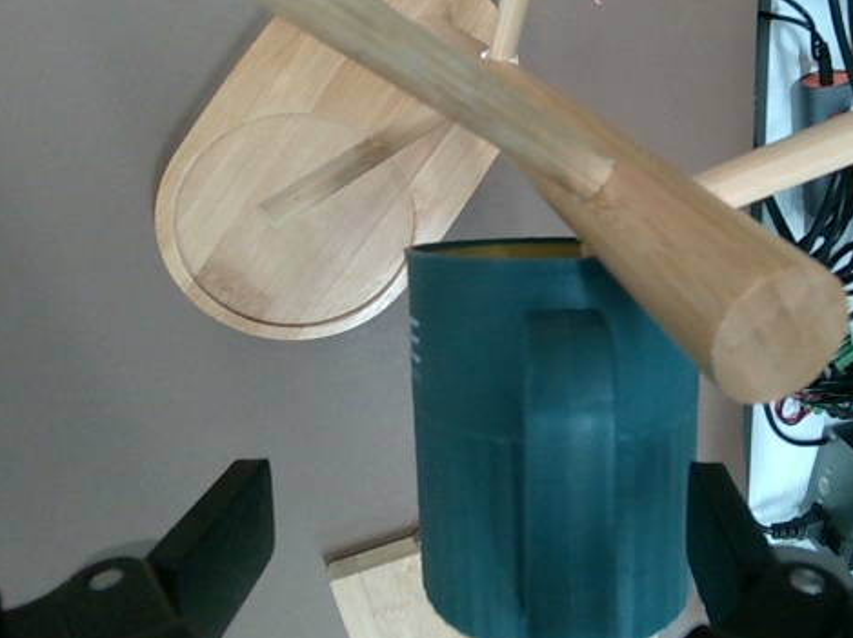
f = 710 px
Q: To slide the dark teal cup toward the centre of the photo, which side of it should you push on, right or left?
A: right
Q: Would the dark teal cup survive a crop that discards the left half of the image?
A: yes
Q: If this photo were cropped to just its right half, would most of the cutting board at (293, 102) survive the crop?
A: no
